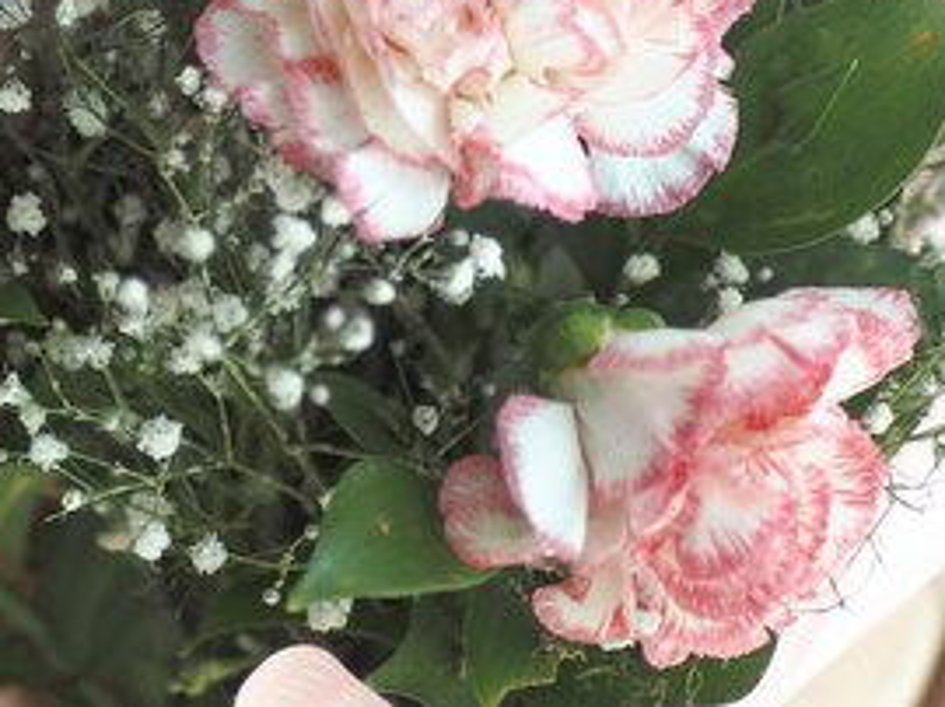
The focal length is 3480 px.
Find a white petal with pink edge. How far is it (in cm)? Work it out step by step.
Position in the image: (547, 470)
Opposite edges: (523, 393), (572, 561)
Size in the image = sqrt((572 - 523)**2 + (561 - 393)**2) = 175 px
True size ~ 2.3 cm
Distance from the camera = focal length * true size / size in the image = 3480 * 2.3 / 175 = 45.7 cm
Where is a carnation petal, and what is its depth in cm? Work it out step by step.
Position in the image: (813, 348)
Opposite edges: (729, 372), (915, 316)
Size in the image = sqrt((915 - 729)**2 + (372 - 316)**2) = 194 px
True size ~ 2.6 cm
Distance from the camera = focal length * true size / size in the image = 3480 * 2.6 / 194 = 46.6 cm
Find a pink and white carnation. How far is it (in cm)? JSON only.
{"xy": [484, 15], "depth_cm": 45.1}
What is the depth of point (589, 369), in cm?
46.9
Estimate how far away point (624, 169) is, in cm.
46.8
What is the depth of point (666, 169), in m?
0.467
